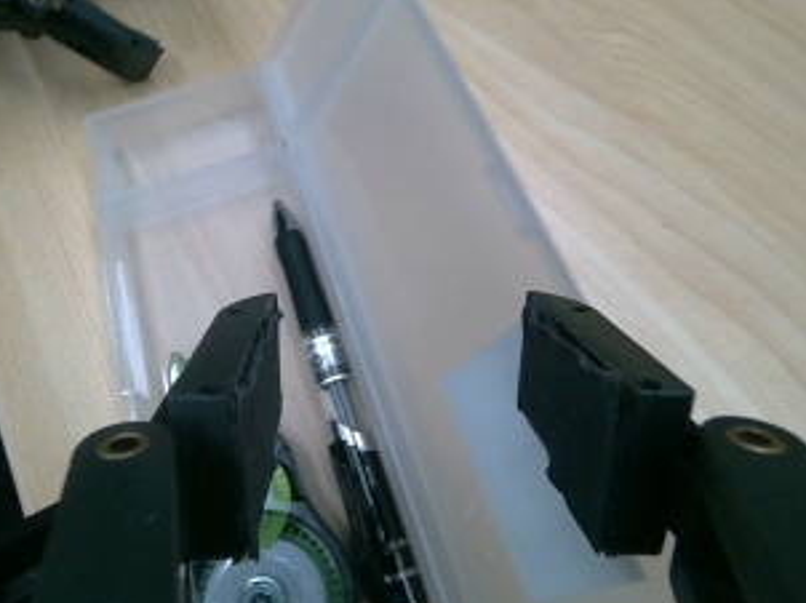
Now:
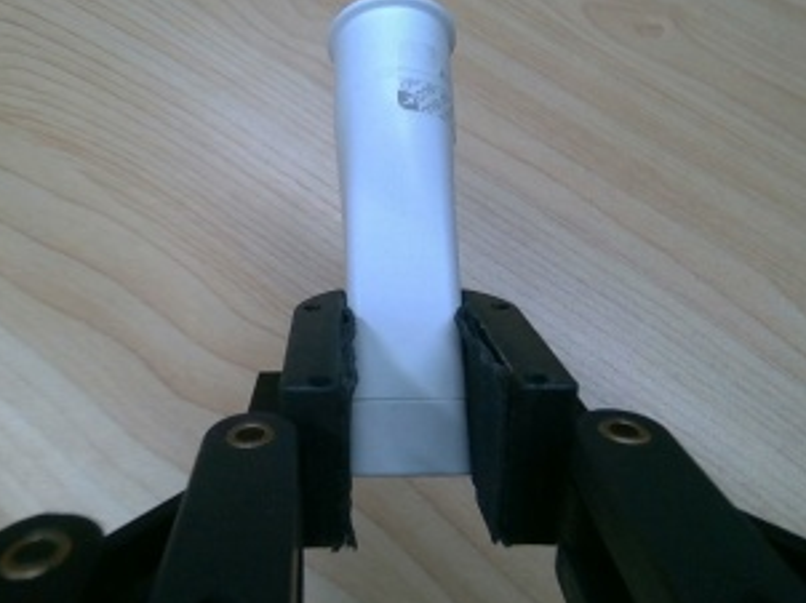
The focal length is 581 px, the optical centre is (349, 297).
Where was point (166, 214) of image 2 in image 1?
[801, 241]
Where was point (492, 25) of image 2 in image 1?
out of view
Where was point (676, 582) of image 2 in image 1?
on the gripper
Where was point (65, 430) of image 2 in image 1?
[709, 396]
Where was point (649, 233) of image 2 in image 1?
out of view
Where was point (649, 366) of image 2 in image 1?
out of view
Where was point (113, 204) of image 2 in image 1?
[747, 218]
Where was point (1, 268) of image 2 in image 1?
[645, 243]
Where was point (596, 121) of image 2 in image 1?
out of view
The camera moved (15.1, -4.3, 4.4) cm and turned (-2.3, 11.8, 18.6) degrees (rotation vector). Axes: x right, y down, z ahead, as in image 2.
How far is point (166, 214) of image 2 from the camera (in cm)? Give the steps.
Match in image 1: (801, 241)
Lens distortion: small
Without the rotation = (801, 241) rotated by (2.3, -11.8, -18.6) degrees = (599, 117)
Parallax in x = 599 - 166 = 433 px
Pixels from centre = 599 - 349 = 250 px
Depth = (focal length * move right - pixels from centre * move ahead) / parallax = (581 * 15.1 - 250 * 4.4) / 433 = (8773.1 - 1100) / 433 = 7673.1 / 433 = 17.7 cm
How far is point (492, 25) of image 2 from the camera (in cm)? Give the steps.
Match in image 1: out of view, so can't triangulate
Depth: about 19.9 cm
